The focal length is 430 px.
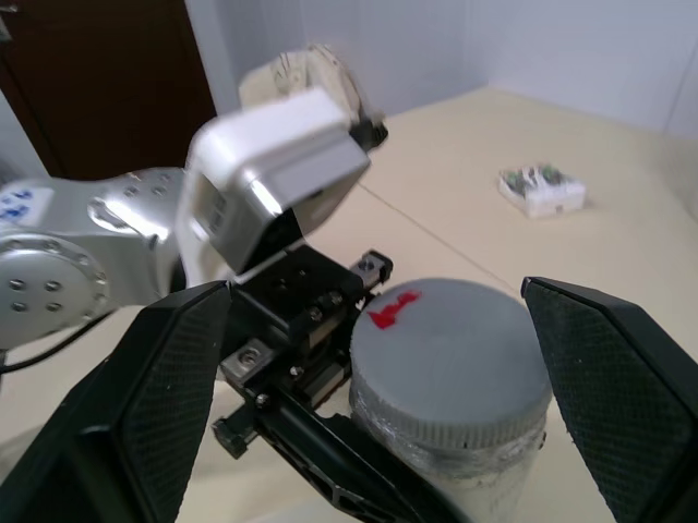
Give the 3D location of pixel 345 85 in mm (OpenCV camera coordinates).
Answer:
(6, -463, 1145)

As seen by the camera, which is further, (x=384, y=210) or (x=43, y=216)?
(x=384, y=210)

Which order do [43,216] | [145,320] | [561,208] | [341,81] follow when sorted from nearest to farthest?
[145,320], [43,216], [561,208], [341,81]

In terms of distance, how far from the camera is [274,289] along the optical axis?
0.15 metres

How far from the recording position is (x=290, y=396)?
0.443 feet

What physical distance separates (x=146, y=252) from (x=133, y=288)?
0.076 ft

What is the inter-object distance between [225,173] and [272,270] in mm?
56

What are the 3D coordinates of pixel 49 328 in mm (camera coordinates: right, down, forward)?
(-128, 30, 187)

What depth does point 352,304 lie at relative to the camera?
0.499ft

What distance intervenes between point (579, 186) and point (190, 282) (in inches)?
16.36

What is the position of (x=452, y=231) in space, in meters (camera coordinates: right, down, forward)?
(0.112, -0.029, 0.442)

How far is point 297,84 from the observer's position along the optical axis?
1.20 metres

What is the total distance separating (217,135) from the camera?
0.10 m

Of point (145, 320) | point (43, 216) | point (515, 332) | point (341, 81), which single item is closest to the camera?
point (145, 320)

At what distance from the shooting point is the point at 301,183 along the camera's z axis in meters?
0.11

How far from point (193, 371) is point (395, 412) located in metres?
0.04

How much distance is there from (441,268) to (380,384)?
308 millimetres

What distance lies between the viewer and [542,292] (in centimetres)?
9.1

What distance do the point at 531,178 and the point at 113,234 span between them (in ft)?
1.39

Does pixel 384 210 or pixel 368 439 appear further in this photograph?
pixel 384 210

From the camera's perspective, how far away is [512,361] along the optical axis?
102 millimetres

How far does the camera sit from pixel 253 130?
0.11 meters
